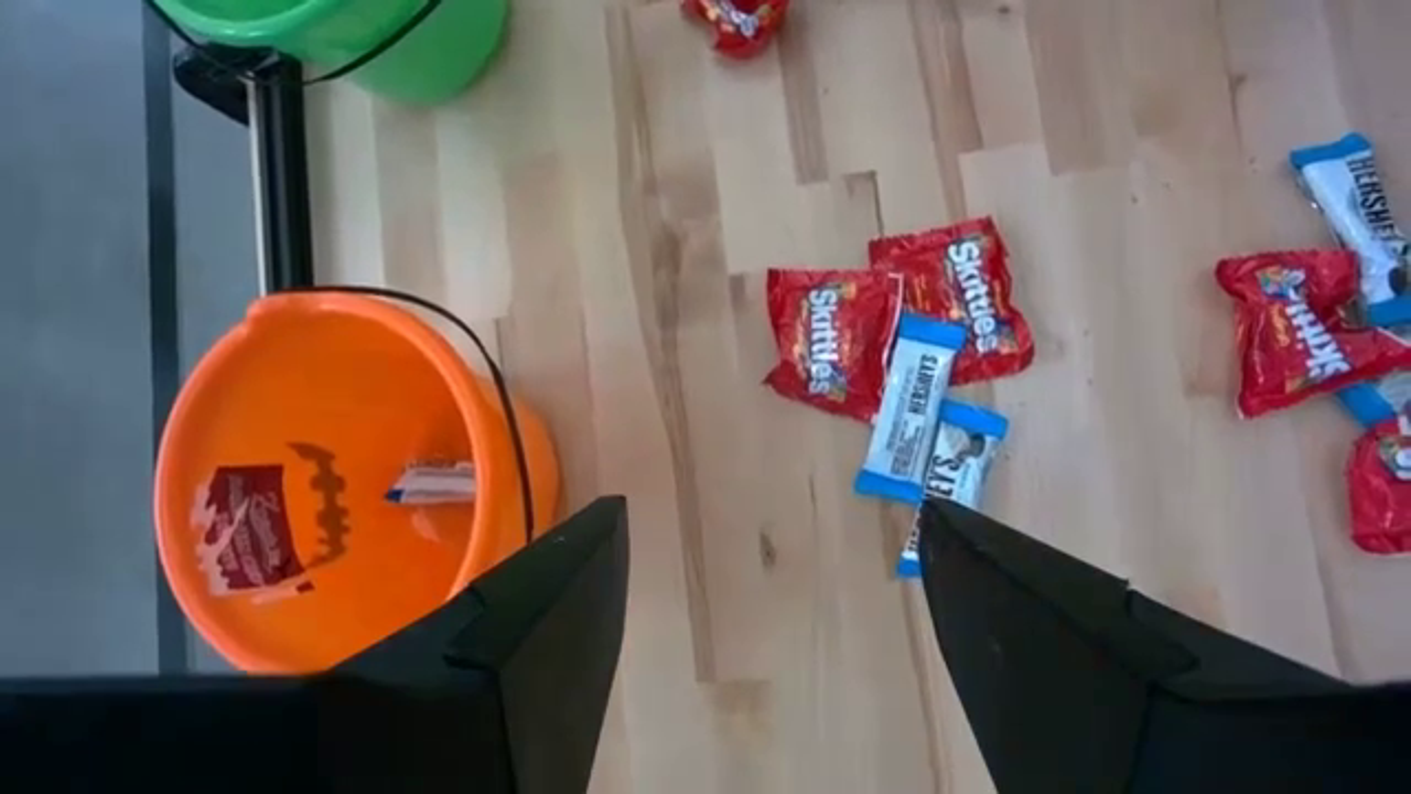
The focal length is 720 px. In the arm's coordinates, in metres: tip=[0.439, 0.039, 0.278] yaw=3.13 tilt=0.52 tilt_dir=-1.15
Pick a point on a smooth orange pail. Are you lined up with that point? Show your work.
Smooth orange pail: at (334, 497)
Where the gripper would land: (859, 503)
Error right in the image: about -0.282 m
Error up in the image: about 0.005 m
Image right, in the arm's axes = (cos(yaw), sin(yaw)) = (cos(3.13), sin(3.13)) = (-1.000, 0.012)
Image up, in the arm's axes = (-sin(yaw), cos(yaw)) = (-0.012, -1.000)
Move = error right * image right + error up * image up = -0.282 * (-1.000, 0.012) + 0.005 * (-0.012, -1.000) = (0.282, -0.008) m
Goal = tip + move = (0.439, 0.039) + (0.282, -0.008) = (0.721, 0.031) m
Distance to move = sqrt(0.282^2 + (-0.008)^2) = 0.282 m
Lined up (within 0.02 m)? 0.282 >= 0.02, so no
